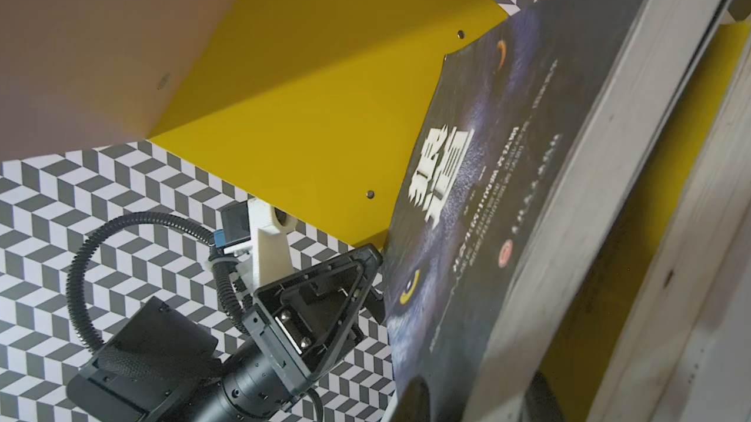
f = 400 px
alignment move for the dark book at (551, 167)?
right 0.021m / up 0.053m

